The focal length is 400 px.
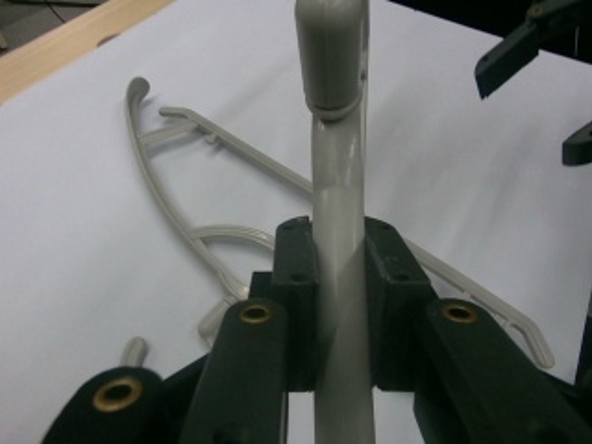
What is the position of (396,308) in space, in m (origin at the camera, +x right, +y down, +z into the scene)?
(0.020, 0.017, 0.078)

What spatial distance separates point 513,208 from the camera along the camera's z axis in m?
0.328

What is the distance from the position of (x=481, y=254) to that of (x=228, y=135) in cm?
22.2

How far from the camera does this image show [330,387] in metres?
0.084

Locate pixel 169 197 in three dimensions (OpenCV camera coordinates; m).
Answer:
(-0.098, -0.019, 0.311)

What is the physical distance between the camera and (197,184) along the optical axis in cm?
32.0

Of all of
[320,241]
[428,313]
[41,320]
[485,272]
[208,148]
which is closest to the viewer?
[428,313]

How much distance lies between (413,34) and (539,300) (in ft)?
1.085

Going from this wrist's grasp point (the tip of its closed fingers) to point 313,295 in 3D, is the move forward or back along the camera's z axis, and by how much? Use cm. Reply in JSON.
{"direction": "back", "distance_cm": 3.4}

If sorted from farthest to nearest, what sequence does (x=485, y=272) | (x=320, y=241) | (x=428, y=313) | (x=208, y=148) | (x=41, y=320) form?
1. (x=208, y=148)
2. (x=485, y=272)
3. (x=41, y=320)
4. (x=320, y=241)
5. (x=428, y=313)

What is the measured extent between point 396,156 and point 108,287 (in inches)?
9.86

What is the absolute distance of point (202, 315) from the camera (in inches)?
10.25

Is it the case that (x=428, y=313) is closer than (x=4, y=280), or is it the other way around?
(x=428, y=313)

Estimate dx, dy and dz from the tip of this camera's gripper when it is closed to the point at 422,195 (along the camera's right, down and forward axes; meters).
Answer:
(0.094, -0.030, 0.216)

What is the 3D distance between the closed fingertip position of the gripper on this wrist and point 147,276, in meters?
0.197

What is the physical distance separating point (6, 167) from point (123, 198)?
0.328 ft

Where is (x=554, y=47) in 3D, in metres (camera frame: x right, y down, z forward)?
(0.335, -0.227, 0.514)

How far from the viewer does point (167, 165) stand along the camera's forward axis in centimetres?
32.9

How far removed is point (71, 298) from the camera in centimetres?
26.1

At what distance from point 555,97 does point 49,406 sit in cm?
51.0

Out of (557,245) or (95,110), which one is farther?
(95,110)

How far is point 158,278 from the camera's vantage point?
27.2 cm

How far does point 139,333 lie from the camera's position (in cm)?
25.1

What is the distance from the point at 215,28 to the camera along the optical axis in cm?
44.2

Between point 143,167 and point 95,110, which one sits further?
point 95,110

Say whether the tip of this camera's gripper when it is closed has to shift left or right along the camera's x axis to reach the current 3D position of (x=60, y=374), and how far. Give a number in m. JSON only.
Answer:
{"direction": "left", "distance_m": 0.149}

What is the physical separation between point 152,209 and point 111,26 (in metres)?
0.289
